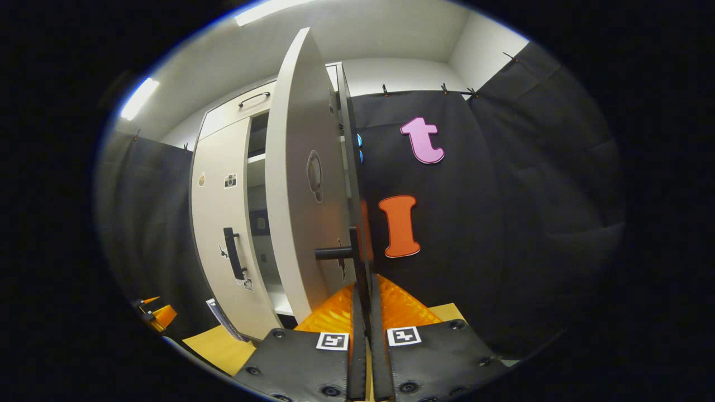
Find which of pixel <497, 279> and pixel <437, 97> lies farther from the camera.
pixel <437, 97>
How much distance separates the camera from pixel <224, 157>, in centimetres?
about 39.0cm
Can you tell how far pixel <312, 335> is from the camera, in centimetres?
about 6.1cm
